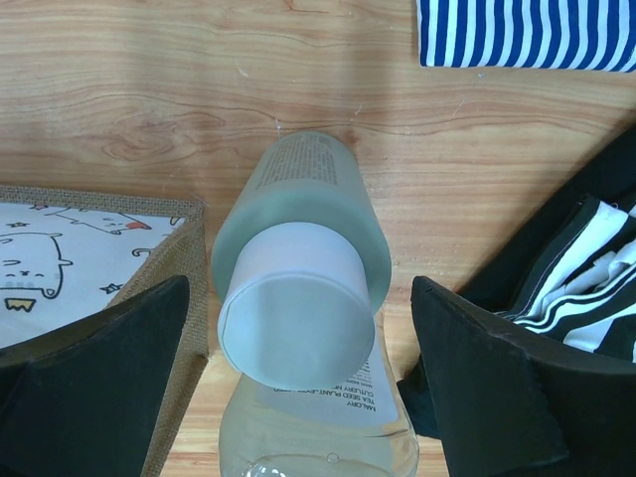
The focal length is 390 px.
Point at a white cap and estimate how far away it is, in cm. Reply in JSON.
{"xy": [296, 327], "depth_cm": 11.1}
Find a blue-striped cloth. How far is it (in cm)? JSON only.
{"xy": [518, 34], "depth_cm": 19.9}
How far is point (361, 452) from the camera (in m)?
0.15
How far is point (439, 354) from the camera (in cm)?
11.6
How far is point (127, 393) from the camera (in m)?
0.10
